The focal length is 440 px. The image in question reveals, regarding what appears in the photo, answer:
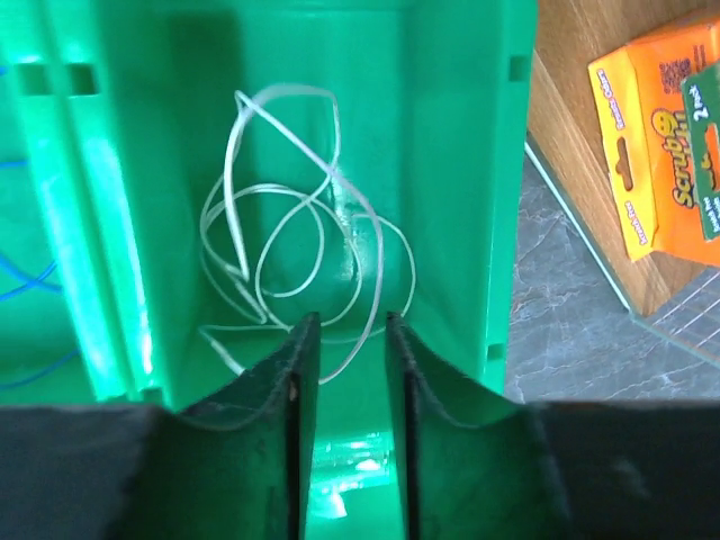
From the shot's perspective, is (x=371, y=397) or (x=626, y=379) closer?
(x=371, y=397)

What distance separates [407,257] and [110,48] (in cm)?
14.3

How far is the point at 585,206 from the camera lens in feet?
0.710

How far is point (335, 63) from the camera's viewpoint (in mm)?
183

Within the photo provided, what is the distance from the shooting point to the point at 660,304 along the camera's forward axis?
242mm

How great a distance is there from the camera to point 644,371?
0.900ft

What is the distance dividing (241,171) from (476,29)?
0.354ft

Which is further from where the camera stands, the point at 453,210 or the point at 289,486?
the point at 453,210

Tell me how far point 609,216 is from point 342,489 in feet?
0.590

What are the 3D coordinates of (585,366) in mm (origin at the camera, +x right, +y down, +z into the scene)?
(137, 58, 263)

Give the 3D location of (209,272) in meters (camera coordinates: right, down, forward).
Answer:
(-0.067, 0.001, 0.198)

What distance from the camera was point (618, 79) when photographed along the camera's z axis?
192 millimetres

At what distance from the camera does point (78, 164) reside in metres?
0.107

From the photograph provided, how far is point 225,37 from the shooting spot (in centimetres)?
17.2

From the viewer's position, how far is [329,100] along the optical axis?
0.613ft

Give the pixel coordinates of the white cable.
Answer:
[293,225]

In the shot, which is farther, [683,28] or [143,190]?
[683,28]

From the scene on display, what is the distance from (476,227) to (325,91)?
3.61 inches
